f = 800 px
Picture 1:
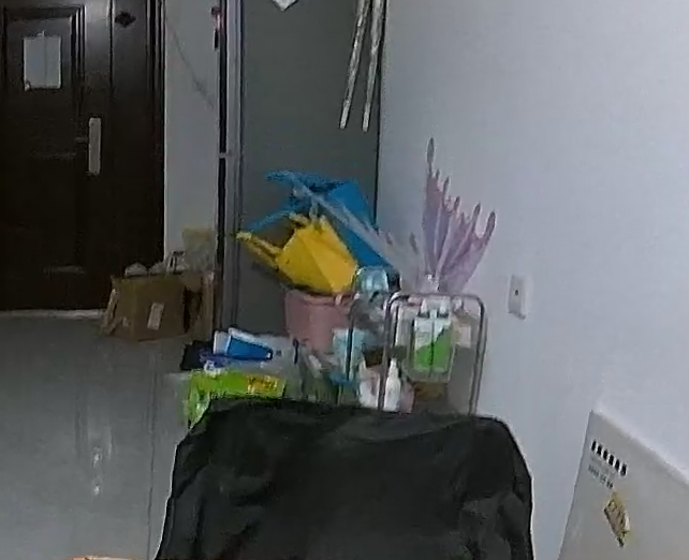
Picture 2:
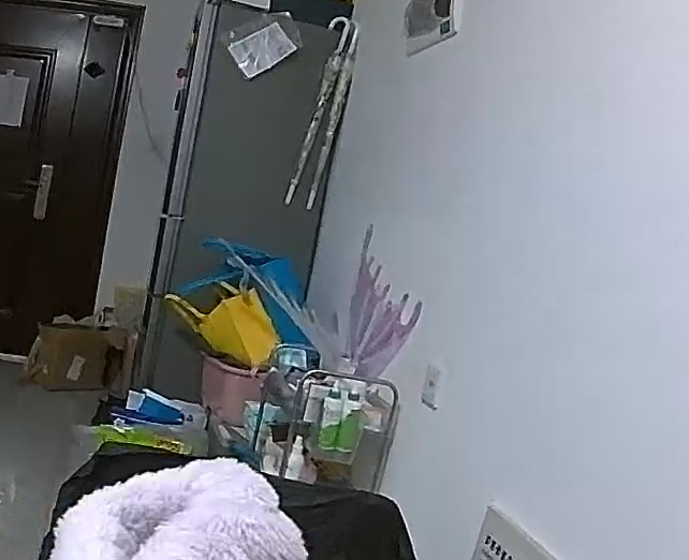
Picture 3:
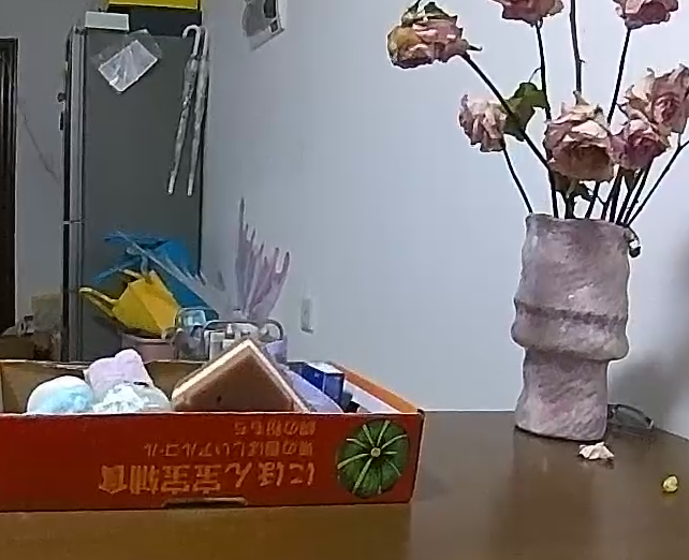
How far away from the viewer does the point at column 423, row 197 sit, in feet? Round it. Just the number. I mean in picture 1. 8
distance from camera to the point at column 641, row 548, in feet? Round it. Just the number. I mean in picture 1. 4
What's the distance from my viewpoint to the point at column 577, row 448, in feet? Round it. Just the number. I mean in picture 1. 5
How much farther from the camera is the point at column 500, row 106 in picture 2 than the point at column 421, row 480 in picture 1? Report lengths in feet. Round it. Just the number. 2
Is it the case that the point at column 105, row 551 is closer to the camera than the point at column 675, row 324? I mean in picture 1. No
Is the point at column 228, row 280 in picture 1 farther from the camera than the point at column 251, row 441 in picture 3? Yes
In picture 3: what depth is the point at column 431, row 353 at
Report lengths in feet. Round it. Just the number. 5
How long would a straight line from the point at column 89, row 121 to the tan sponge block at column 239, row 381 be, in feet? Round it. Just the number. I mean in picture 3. 9
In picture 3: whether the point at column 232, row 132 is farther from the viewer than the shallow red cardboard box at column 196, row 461 Yes
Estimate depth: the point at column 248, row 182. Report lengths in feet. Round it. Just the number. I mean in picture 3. 9
